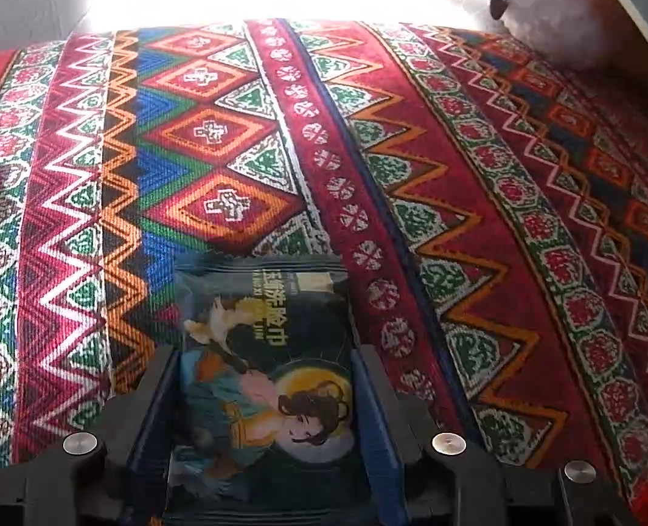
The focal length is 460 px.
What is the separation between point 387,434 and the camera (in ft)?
0.261

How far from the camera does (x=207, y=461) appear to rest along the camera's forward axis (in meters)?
0.092

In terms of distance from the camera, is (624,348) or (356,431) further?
(624,348)

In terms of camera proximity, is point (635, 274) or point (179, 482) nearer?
point (179, 482)

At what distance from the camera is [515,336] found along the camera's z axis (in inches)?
6.35

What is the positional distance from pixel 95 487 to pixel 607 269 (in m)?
0.221

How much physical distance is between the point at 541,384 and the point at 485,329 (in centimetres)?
3.1

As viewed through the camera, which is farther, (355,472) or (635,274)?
(635,274)

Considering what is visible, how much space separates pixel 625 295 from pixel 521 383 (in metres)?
0.085

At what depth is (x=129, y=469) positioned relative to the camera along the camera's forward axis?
0.213 ft

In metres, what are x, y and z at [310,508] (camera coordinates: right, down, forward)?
(-0.002, 0.055, 0.091)

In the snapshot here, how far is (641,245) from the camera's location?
0.681 feet

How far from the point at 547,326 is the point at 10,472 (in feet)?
0.588

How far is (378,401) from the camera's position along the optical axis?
0.089 meters

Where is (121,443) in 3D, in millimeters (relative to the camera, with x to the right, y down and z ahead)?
(-35, 33, 70)

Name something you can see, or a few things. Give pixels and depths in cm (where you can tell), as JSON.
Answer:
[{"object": "white plush", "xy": [546, 3]}, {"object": "dark snack packet", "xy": [266, 307], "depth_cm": 11.4}, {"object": "patterned cloth", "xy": [59, 252]}]

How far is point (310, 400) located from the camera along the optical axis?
0.102m

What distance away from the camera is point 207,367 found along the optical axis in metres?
0.102
